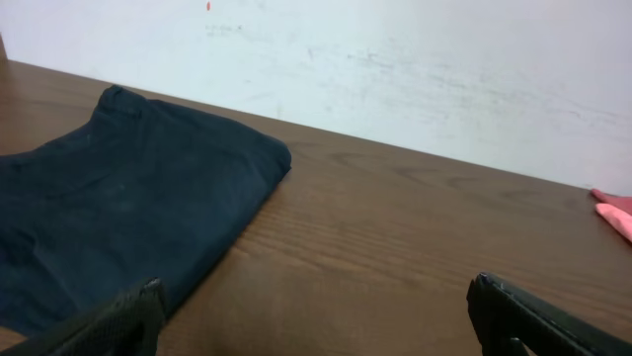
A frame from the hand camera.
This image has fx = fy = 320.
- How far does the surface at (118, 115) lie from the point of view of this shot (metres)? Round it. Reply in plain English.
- The distance between the lens and the surface at (118, 115) is 0.41 metres.
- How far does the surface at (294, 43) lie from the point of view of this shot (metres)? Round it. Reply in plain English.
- The distance between the lens and the surface at (294, 43) is 0.53 metres.
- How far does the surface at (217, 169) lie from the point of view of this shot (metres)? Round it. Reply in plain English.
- The distance between the lens and the surface at (217, 169) is 0.35 metres.
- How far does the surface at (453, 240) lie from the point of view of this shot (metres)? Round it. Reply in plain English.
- The distance between the lens and the surface at (453, 240) is 0.41 metres.
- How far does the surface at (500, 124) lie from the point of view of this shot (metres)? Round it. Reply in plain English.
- The distance between the lens and the surface at (500, 124) is 0.59 metres.
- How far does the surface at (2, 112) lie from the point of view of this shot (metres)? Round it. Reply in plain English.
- The distance between the lens and the surface at (2, 112) is 0.42 metres.
